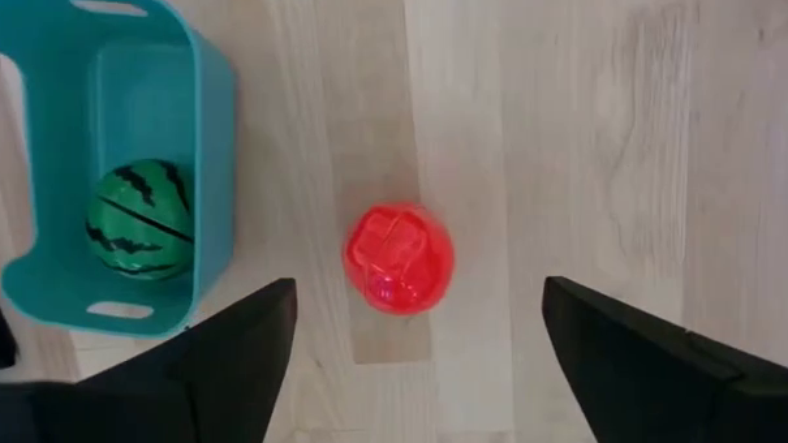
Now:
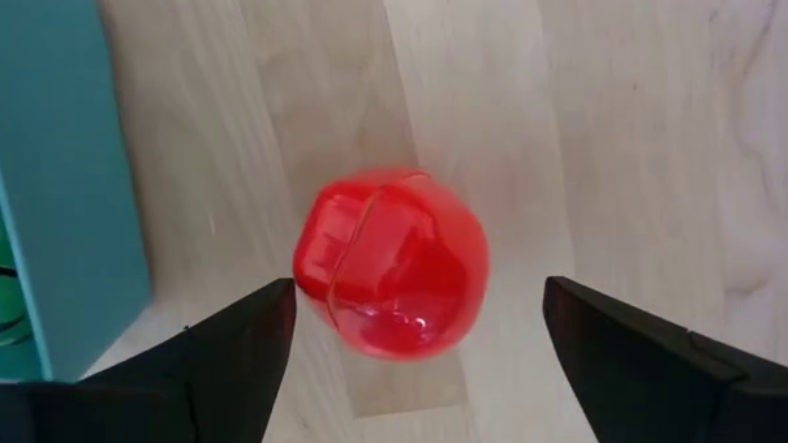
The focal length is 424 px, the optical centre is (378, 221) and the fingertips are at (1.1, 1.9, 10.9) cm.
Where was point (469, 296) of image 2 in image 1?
[442, 277]
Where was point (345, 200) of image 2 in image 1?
[380, 217]
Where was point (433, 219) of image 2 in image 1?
[427, 234]
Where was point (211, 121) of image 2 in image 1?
[291, 154]
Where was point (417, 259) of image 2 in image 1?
[417, 255]
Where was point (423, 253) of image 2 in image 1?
[420, 253]
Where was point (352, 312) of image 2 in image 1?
[377, 277]
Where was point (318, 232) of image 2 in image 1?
[363, 234]
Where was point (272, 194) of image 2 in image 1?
[324, 206]
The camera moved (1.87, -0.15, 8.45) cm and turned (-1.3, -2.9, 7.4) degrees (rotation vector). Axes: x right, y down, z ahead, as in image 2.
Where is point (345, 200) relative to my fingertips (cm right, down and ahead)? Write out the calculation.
Match in image 1: (380, 217)
Lens distortion: small
Without the rotation = (380, 217) rotated by (1.3, 2.9, -7.4) degrees = (400, 206)
Parallax in x = 400 − 345 = 55 px
Pixels from centre = 400 − 378 = 22 px
Depth = (focal length × move right − pixels from centre × move ahead) ÷ parallax = (424 × 1.87 − 22 × 8.45) ÷ 55 = (792.88 − 185.9) ÷ 55 = 606.98 ÷ 55 = 11.0 cm
Right of the camera = (x − centre x) × depth ÷ focal length = (345 − 378) × 11.0 ÷ 424 = -0.9 cm
Down from the camera = (y − centre y) × depth ÷ focal length = (200 − 221) × 11.0 ÷ 424 = -0.5 cm
From the fingertips = (right, down, depth) − fingertips = (-0.9, -0.5, 11.0) − (1.1, 1.9, 10.9) = (-2.0, -2.4, 0.1) cm
Between the fingers? no
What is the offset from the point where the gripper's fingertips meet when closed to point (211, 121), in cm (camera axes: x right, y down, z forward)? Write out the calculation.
Match in image 1: (291, 154)
Lens distortion: small
Without the rotation = (291, 154) rotated by (1.3, 2.9, -7.4) degrees = (304, 155)
Parallax in x = 304 − 211 = 93 px
Pixels from centre = 304 − 378 = -74 px
Depth = (focal length × move right − pixels from centre × move ahead) ÷ parallax = (424 × 1.87 − (-74) × 8.45) ÷ 93 = (792.88 − (-625.3)) ÷ 93 = 1418.18 ÷ 93 = 15.2 cm
Right of the camera = (x − centre x) × depth ÷ focal length = (211 − 378) × 15.2 ÷ 424 = -6.0 cm
Down from the camera = (y − centre y) × depth ÷ focal length = (121 − 221) × 15.2 ÷ 424 = -3.6 cm
From the fingertips = (right, down, depth) − fingertips = (-6.0, -3.6, 15.2) − (1.1, 1.9, 10.9) = (-7.1, -5.5, 4.3) cm
Between the fingers? no
